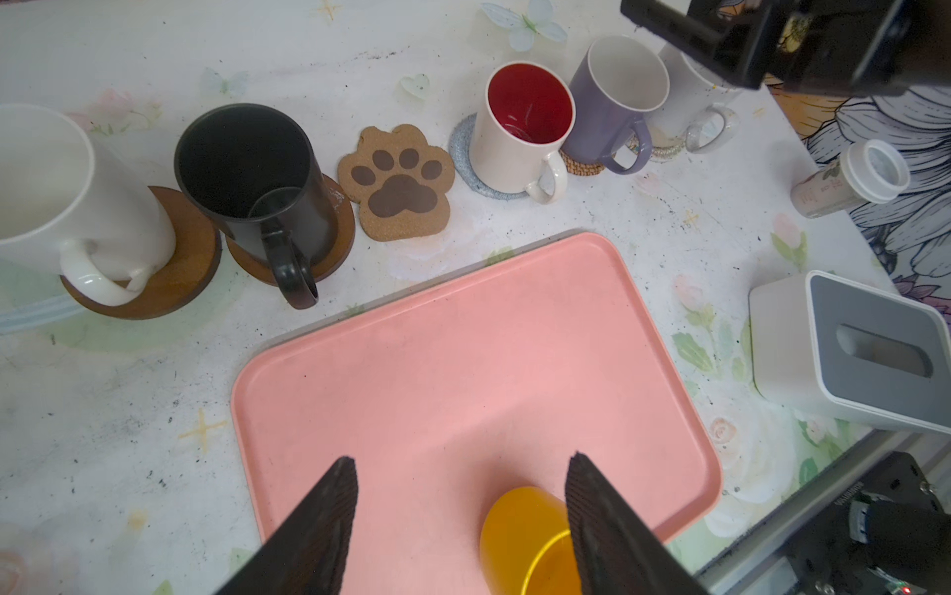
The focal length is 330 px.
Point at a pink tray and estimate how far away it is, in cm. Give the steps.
Pixel: (463, 335)
Edge pixels: (256, 521), (675, 368)
Span in pixels = √((675 - 256)² + (521 - 368)²) = 446 px
Real span ≈ 38.3 cm
Depth = focal length · real span / span in pixels = 330 · 38.3 / 446 = 28.3 cm
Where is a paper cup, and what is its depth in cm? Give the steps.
Pixel: (848, 180)
Edge pixels: (843, 151), (854, 207)
Span in pixels = √((854 - 843)² + (207 - 151)²) = 57 px
Real span ≈ 6.3 cm
Depth = focal length · real span / span in pixels = 330 · 6.3 / 57 = 36.5 cm
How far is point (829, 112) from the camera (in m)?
0.502
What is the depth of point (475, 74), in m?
0.402
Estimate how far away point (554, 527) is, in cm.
20.3
